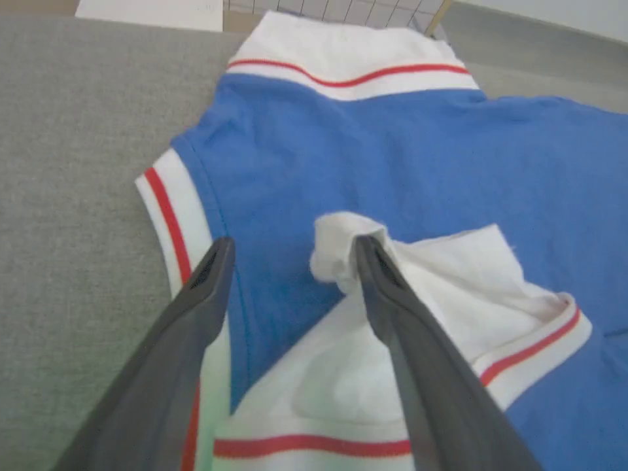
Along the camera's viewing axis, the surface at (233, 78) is 15.5 cm out.
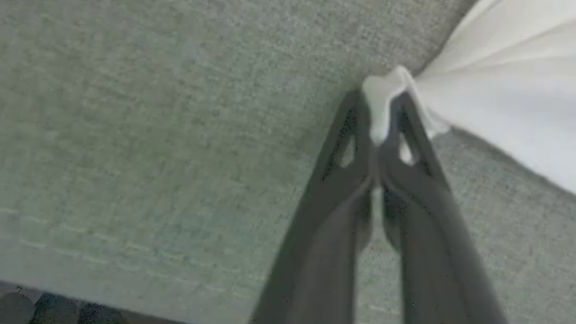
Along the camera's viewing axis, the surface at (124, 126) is 9.7 cm out.
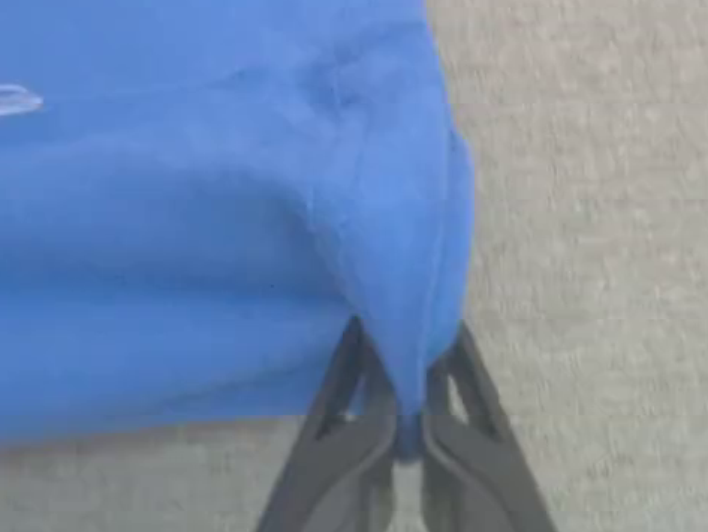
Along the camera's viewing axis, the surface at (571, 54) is 17.3 cm out.
